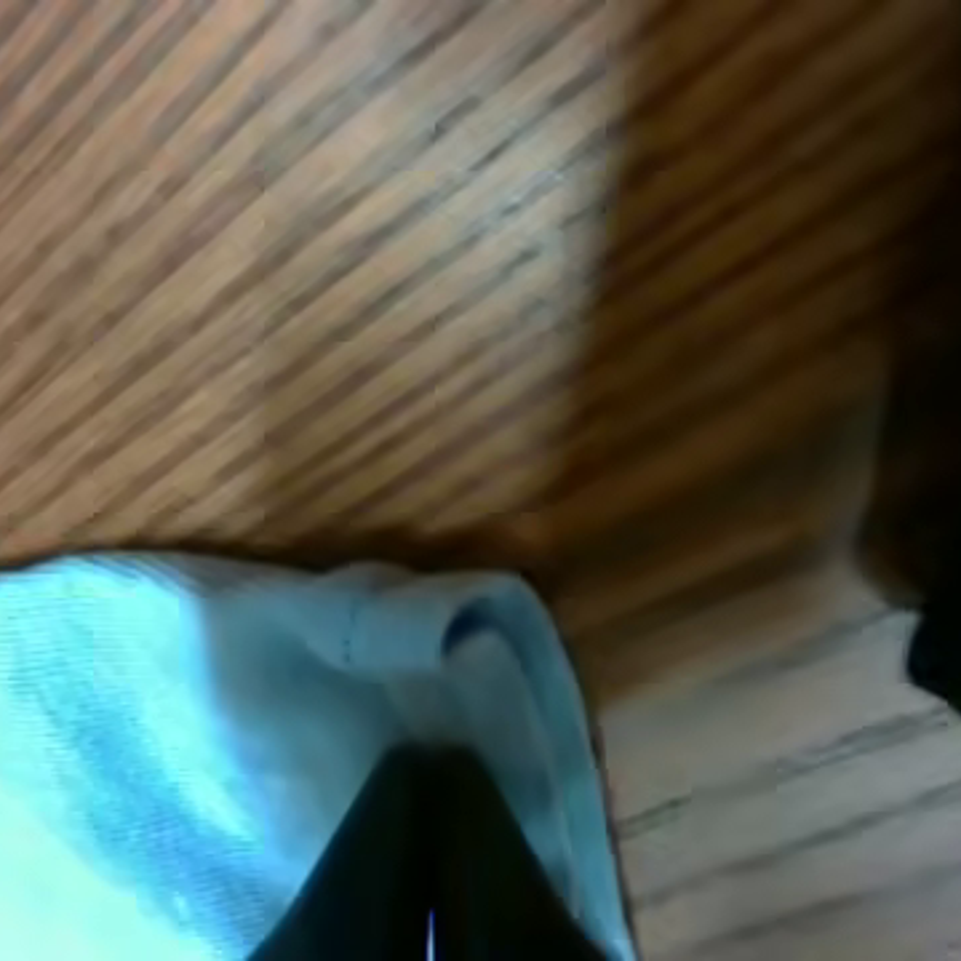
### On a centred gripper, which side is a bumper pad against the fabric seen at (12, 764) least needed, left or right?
right

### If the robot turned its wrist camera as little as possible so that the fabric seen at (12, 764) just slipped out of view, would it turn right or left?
right

